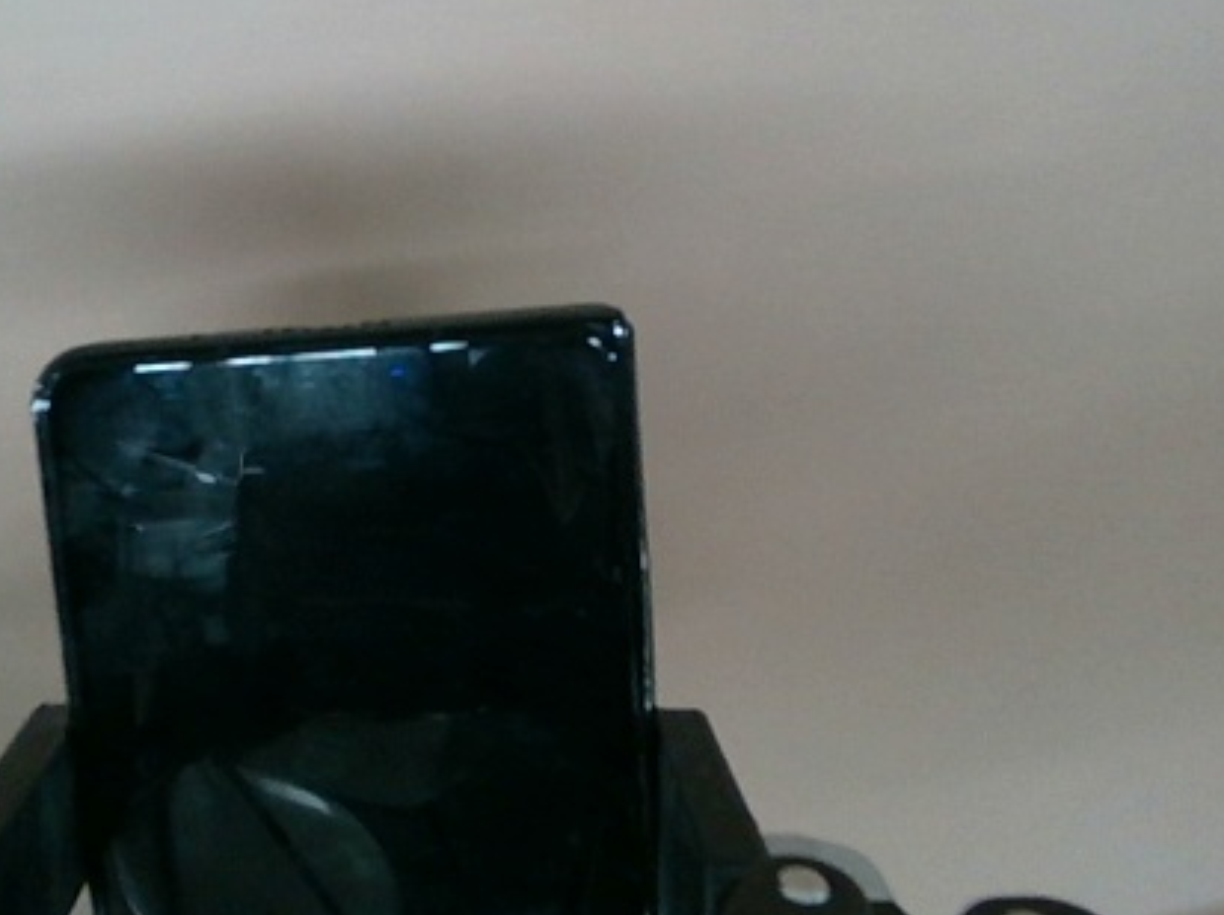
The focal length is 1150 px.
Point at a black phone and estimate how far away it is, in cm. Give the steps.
Location: (351, 549)
Opposite edges: (70, 691), (650, 658)
Size in pixels = √((650 − 70)² + (691 − 658)²) = 581 px
Actual size ≈ 7.1 cm
Depth = focal length × actual size / size in pixels = 1150 × 7.1 / 581 = 14.1 cm
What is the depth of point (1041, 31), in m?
0.259
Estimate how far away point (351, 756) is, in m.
0.139
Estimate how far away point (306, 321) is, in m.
0.250
